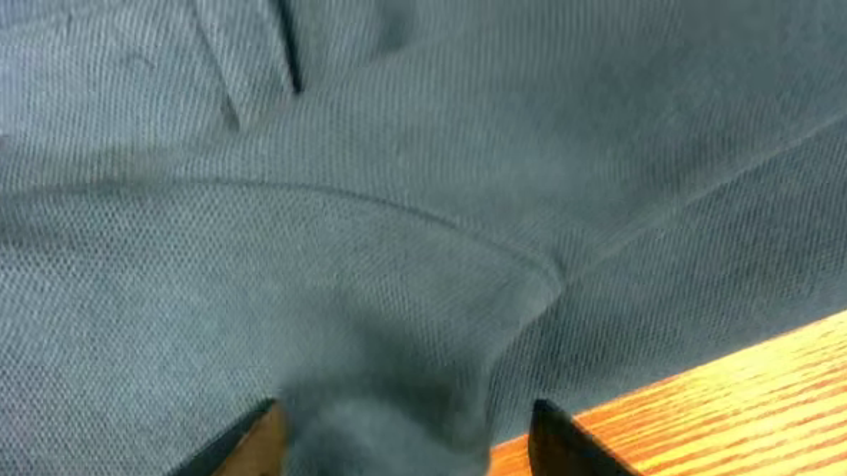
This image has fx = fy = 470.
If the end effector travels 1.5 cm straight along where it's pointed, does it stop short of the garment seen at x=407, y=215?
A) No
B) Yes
B)
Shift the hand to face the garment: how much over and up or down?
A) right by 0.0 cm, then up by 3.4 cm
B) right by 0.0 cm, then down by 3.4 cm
A)
